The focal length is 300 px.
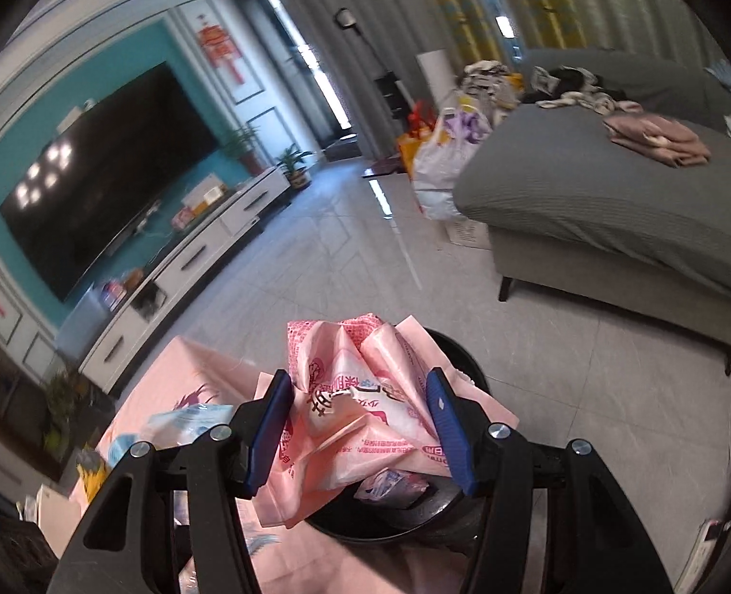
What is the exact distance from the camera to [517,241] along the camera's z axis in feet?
1.92

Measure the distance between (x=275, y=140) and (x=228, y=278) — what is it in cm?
134.0

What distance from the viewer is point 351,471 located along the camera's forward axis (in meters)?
0.10

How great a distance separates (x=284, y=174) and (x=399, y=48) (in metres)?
1.38

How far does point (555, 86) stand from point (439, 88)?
774 millimetres

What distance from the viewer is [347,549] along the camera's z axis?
6.98 inches

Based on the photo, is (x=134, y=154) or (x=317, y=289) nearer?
(x=317, y=289)

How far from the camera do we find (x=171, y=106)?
1.48 metres

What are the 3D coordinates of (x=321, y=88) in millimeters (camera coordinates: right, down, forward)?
(-405, -1961, 2251)

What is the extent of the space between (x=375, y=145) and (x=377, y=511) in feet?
7.32

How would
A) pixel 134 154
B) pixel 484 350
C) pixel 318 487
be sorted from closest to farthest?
pixel 318 487 < pixel 484 350 < pixel 134 154

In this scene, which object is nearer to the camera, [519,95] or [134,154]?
[519,95]

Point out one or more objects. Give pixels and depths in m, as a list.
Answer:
- bin [466,358]: 0.256 m
- crumpled pink bag [361,411]: 0.106 m

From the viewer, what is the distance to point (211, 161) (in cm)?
188.3

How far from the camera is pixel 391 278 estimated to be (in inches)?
42.01

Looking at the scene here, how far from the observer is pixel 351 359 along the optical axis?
117 millimetres

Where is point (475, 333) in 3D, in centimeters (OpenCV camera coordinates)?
(29.9, 9.7, 75.7)

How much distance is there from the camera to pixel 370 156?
2121 mm
